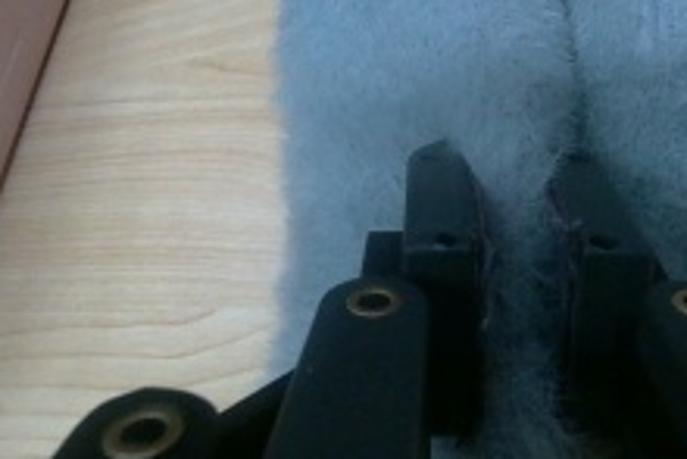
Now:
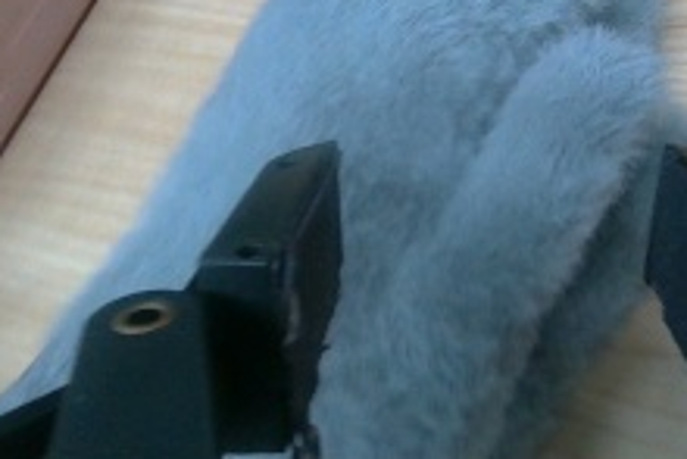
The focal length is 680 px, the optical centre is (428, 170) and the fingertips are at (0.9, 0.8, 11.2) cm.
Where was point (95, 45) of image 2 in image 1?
[42, 165]
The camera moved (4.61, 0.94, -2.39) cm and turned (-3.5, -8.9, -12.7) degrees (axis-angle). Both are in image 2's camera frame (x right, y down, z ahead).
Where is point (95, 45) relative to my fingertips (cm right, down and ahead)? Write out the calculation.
In image 1: (42, 165)
Lens distortion: small
Corrected for the turn = (42, 165) rotated by (3.5, 8.9, 12.7) degrees = (183, 57)
Disparity in x = 183 - 95 = 88 px
Pixels from centre = 183 - 428 = -245 px
Depth = (focal length · move right - pixels from centre · move ahead) / disparity = (680 · 4.61 - (-245) · (-2.39)) / 88 = (3134.8 - 585.55) / 88 = 2549.25 / 88 = 29.0 cm
Right of the camera = (x - centre x) · depth / focal length = (95 - 428) · 29.0 / 680 = -14.2 cm
Down from the camera = (y - centre y) · depth / focal length = (45 - 170) · 29.0 / 680 = -5.3 cm
From the fingertips = (right, down, depth) - fingertips = (-14.2, -5.3, 29.0) - (0.9, 0.8, 11.2) = (-15.1, -6.1, 17.8) cm
Would closing now pinch that exact spot? no
